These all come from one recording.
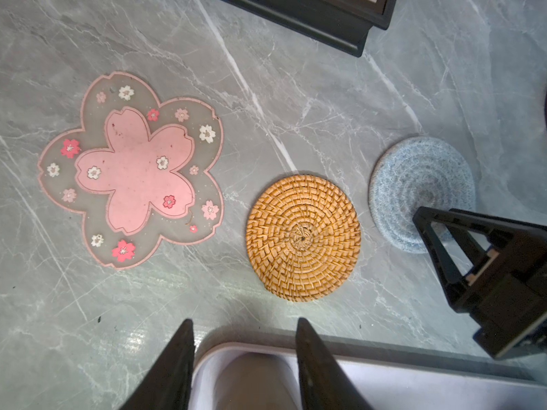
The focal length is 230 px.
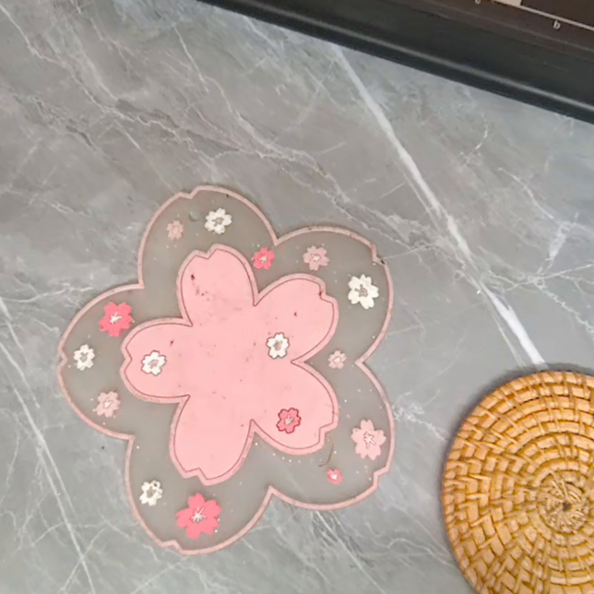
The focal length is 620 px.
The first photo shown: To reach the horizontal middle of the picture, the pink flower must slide right.
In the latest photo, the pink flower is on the left.
